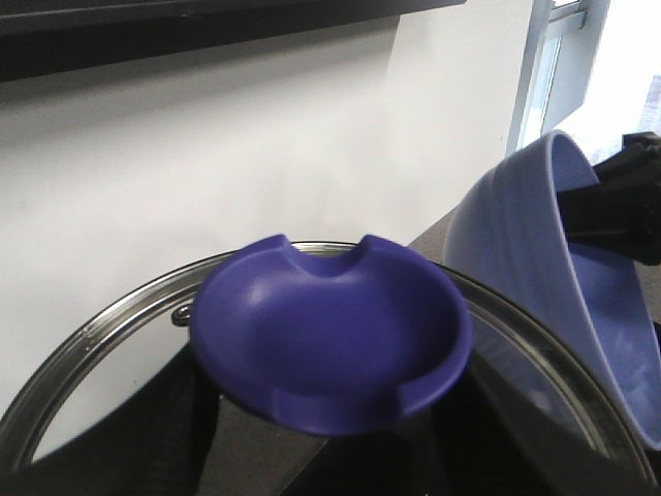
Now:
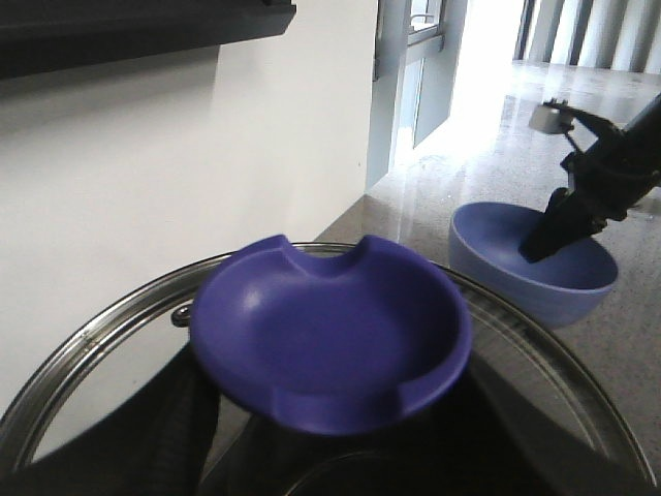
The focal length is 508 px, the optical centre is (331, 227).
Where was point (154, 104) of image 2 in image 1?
[346, 68]
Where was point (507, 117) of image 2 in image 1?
[656, 99]
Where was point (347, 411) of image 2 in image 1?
on the gripper
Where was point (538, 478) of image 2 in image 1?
on the gripper
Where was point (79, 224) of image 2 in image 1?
[284, 168]
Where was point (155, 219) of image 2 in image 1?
[335, 171]
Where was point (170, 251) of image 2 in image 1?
[342, 202]
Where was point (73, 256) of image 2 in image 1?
[278, 195]
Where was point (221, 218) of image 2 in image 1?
[382, 177]
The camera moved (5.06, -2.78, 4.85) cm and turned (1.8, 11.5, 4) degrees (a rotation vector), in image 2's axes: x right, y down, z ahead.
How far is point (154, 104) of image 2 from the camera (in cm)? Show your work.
Match in image 1: (346, 68)
Lens distortion: small
Corrected for the turn = (346, 68) rotated by (-1.8, -11.5, -4) degrees = (233, 86)
Disparity in x = 233 - 154 = 79 px
Pixels from centre = 233 - 331 = -98 px
Depth = (focal length · move right - pixels from centre · move ahead) / disparity = (508 · 5.06 - (-98) · 4.85) / 79 = (2570.48 - (-475.3)) / 79 = 3045.78 / 79 = 38.6 cm
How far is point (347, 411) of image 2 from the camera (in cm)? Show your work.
Match in image 1: it moves with the camera, so can't triangulate
Depth by eye ≈ 7.9 cm
